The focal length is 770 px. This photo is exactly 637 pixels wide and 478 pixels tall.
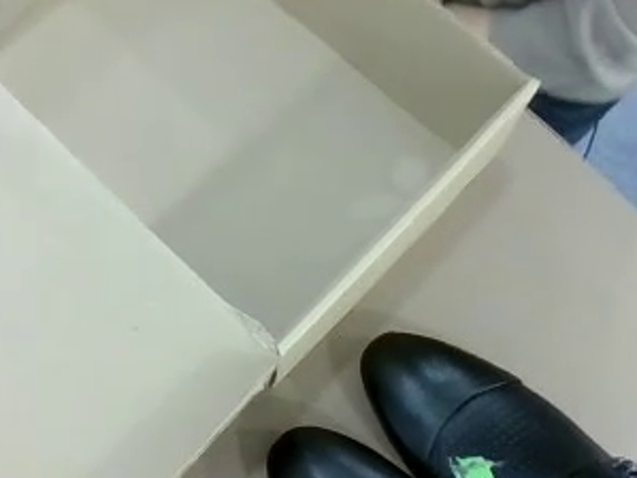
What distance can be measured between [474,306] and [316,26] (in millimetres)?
225

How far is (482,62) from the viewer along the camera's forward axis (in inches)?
17.48

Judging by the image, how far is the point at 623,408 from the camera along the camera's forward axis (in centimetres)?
49.0

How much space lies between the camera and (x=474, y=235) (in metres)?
0.520

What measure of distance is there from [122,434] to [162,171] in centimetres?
19.2

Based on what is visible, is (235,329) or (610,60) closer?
(235,329)

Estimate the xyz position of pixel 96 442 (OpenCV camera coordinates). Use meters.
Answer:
(-0.117, 0.110, 0.397)

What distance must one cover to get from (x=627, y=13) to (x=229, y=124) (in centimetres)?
30.1

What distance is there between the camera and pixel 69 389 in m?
0.397

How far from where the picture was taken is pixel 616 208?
1.769ft

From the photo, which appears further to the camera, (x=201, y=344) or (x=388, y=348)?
(x=388, y=348)

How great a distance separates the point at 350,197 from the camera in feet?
1.707

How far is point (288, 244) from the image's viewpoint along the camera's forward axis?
50.5cm

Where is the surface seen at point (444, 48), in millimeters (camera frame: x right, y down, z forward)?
(78, -115, 463)

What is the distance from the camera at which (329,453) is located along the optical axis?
1.410 feet

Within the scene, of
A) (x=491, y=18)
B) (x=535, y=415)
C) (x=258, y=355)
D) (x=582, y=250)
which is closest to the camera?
(x=258, y=355)

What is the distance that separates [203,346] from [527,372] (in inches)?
9.05

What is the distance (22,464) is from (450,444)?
0.246 meters

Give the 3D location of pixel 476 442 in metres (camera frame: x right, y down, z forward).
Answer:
(0.090, 0.114, 0.425)

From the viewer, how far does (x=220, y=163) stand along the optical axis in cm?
51.9

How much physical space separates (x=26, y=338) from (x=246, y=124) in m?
0.214

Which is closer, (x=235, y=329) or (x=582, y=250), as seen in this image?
(x=235, y=329)

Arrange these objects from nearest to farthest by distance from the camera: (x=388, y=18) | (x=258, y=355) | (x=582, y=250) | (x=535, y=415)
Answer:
(x=258, y=355) < (x=535, y=415) < (x=388, y=18) < (x=582, y=250)
